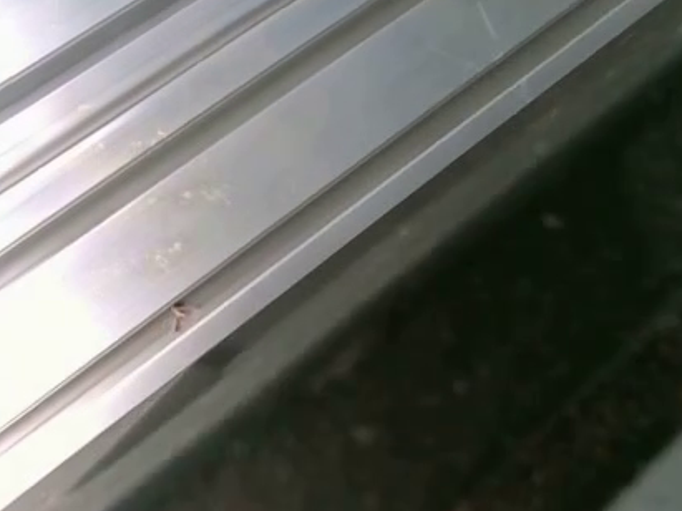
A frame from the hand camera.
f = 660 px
Q: How far from the camera would you say point (219, 248) is? Roughly is fine.
A: 191 millimeters
Q: Not the pixel distance, the real one: how far is point (277, 75) from point (108, 314)? Roughly is fine.
A: 87 millimeters
Q: Tell me if point (277, 93) is beyond 90 millimeters from the camera.
A: yes
